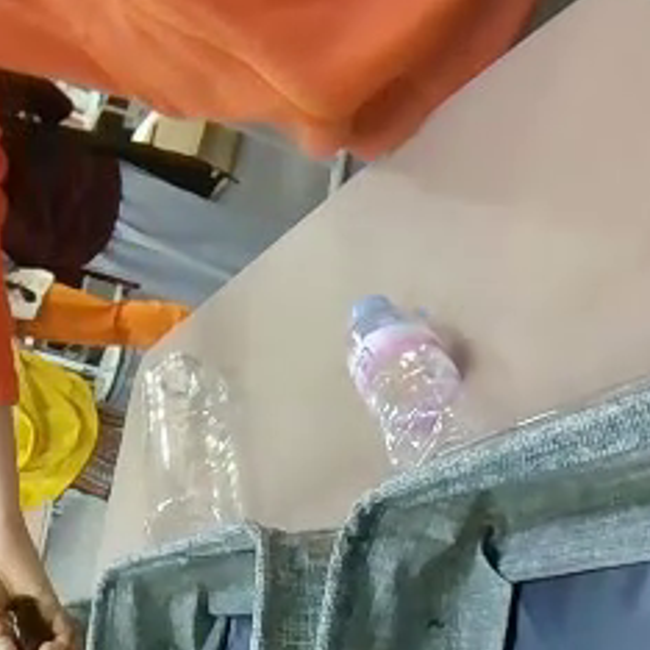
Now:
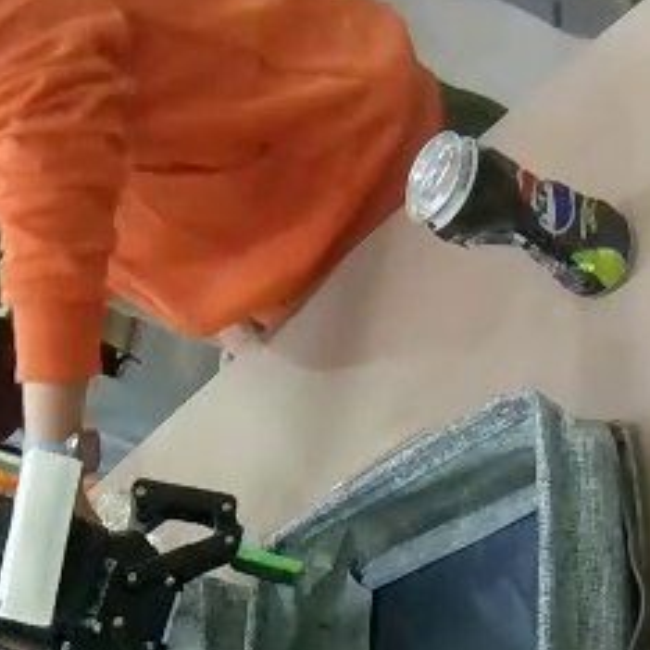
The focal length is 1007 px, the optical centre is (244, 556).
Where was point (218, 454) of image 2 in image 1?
[308, 334]
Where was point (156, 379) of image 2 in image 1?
[261, 200]
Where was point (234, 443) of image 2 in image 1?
[329, 309]
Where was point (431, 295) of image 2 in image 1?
[625, 133]
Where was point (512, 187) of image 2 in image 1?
out of view
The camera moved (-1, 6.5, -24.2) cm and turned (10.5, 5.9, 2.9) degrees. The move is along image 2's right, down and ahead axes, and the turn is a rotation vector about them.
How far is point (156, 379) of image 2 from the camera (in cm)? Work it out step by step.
In image 1: (261, 200)
Lens distortion: too large to triangulate
Estimated depth ≈ 286.0 cm
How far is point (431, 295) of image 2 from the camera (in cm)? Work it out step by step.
In image 1: (625, 133)
Lens distortion: too large to triangulate
Estimated depth ≈ 73.5 cm
